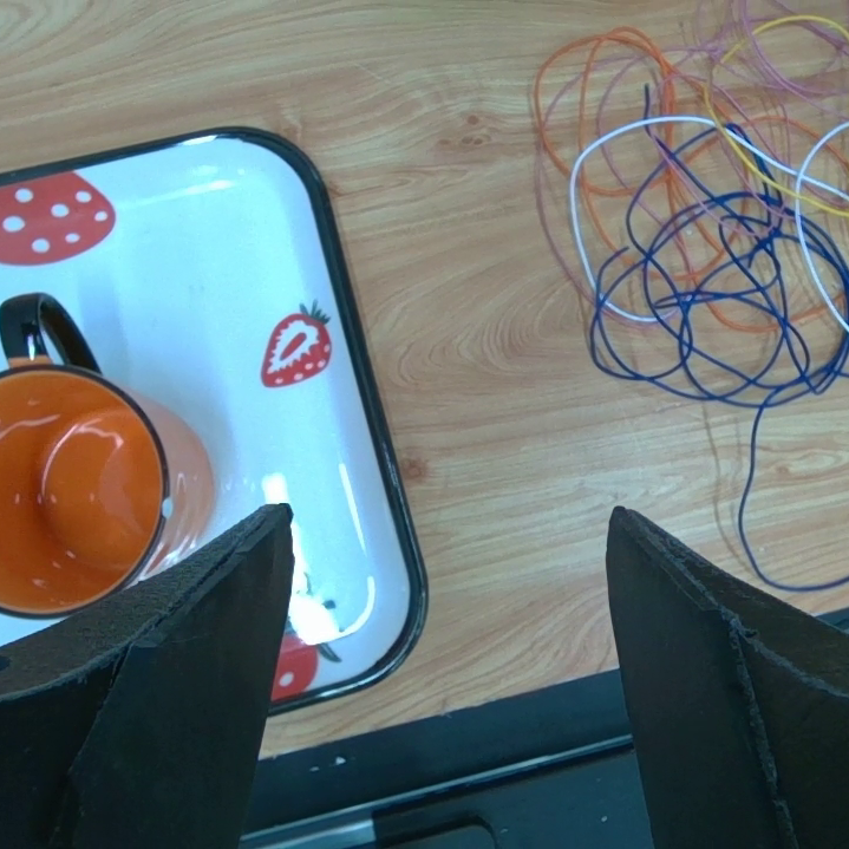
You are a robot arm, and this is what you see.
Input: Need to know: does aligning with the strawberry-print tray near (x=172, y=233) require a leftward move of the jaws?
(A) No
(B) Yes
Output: (B) Yes
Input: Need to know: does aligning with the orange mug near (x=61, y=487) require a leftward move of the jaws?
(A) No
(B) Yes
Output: (B) Yes
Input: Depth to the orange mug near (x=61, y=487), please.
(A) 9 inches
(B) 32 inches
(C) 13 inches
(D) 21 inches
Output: (C) 13 inches
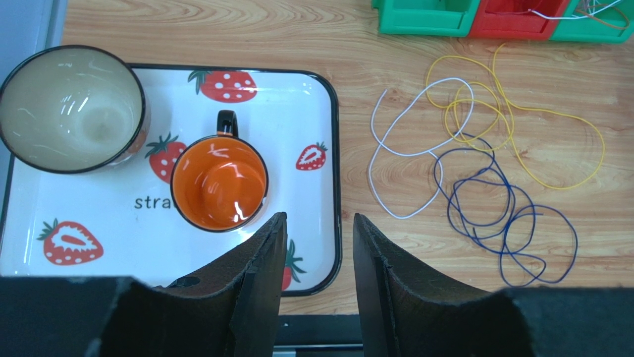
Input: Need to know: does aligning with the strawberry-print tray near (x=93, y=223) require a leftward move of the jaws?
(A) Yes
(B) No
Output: (A) Yes
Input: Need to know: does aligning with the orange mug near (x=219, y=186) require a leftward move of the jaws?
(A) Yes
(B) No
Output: (A) Yes
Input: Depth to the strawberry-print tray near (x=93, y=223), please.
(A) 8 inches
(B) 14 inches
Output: (B) 14 inches
